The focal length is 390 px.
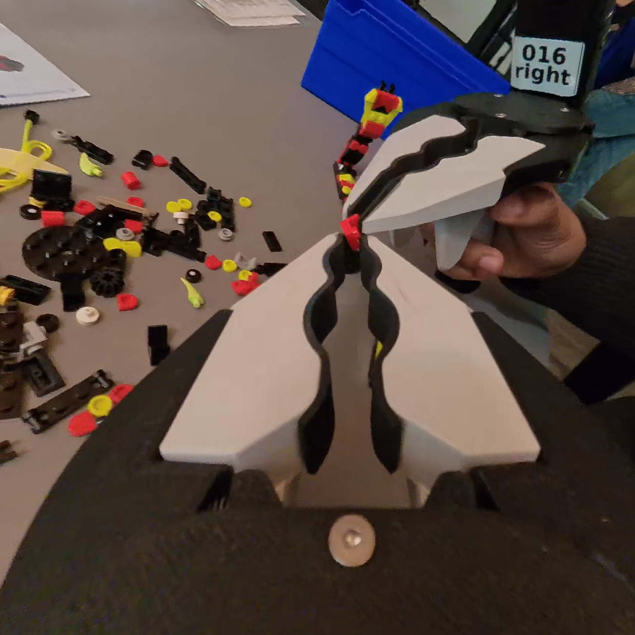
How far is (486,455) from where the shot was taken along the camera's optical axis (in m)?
0.07

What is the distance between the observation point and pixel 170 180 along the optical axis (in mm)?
253

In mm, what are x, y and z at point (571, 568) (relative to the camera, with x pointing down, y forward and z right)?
(30, 49, 31)

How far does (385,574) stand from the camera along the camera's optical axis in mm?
51

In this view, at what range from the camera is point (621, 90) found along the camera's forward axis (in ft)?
4.49

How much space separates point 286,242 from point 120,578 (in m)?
0.23

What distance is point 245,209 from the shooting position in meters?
0.27

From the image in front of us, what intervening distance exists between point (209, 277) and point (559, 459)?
0.646 feet

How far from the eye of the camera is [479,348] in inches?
3.25

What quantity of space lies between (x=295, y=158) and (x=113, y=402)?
0.25 meters

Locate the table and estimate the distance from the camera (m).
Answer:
[204, 67], 0.349 m

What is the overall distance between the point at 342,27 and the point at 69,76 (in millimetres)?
248

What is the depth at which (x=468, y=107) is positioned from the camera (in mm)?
195

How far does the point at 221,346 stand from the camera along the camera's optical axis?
88 mm

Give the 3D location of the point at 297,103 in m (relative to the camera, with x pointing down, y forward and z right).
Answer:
(-0.228, 0.395, -0.021)
